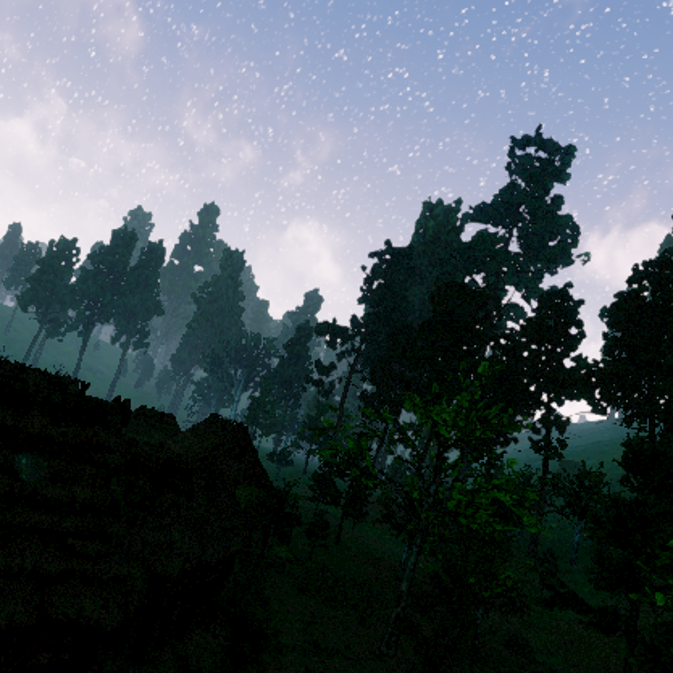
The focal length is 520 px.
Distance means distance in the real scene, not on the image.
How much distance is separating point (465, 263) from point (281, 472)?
4084 centimetres

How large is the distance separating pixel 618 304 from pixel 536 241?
27.4 metres

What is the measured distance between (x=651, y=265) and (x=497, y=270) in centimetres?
2453

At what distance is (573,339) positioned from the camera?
61889mm

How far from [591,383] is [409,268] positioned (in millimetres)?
29799

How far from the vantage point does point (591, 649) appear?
33926 mm

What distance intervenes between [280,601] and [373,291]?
52.9 m

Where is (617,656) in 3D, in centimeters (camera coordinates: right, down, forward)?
(1676, 1932, 3290)

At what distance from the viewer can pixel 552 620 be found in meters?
36.9

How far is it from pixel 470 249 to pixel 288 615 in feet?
199

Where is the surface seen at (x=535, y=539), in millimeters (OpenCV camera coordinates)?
(20472, 21311, 56298)

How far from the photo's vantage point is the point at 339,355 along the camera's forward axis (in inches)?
3164

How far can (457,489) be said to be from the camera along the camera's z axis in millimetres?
25312

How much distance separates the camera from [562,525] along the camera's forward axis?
7144 cm

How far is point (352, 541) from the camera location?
4579cm

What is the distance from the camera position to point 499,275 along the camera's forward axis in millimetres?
81750

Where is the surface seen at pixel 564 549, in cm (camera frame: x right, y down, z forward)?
(2591, 2463, 6247)

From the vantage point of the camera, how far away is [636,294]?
5458 centimetres
